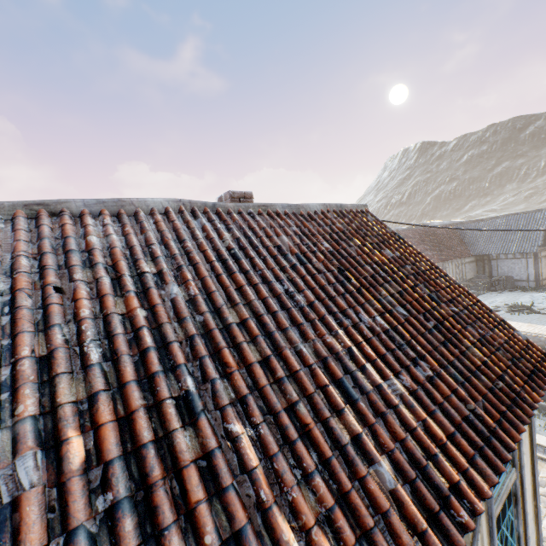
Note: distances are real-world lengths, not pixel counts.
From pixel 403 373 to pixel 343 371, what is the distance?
72 cm

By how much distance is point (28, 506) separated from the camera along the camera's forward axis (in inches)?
54.2

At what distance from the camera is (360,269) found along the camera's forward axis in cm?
423

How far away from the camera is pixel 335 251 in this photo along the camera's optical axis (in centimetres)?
450

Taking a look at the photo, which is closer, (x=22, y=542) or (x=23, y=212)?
(x=22, y=542)

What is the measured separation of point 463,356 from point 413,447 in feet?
5.99

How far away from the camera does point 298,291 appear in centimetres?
339

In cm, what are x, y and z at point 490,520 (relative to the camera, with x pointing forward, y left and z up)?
(254, -203, -230)

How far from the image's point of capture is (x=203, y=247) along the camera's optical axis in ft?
10.9

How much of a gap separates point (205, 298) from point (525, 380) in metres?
4.20

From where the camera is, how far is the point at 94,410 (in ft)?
5.82

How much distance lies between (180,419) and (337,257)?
125 inches

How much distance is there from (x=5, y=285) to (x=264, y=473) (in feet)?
8.20

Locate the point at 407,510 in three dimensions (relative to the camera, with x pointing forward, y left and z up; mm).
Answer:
(1952, -961, -1699)

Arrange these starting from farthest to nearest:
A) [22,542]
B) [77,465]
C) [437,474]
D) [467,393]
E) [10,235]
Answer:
[467,393] > [10,235] > [437,474] > [77,465] > [22,542]

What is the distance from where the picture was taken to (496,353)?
376 cm

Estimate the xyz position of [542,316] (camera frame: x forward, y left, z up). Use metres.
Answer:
(15.06, -14.85, -2.38)

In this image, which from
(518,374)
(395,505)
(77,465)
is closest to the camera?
(77,465)

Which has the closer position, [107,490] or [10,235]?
[107,490]

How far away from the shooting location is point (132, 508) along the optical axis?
1511 millimetres

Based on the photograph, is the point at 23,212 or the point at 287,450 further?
the point at 23,212

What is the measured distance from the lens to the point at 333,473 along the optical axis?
77.8 inches

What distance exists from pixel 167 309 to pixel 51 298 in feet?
2.92
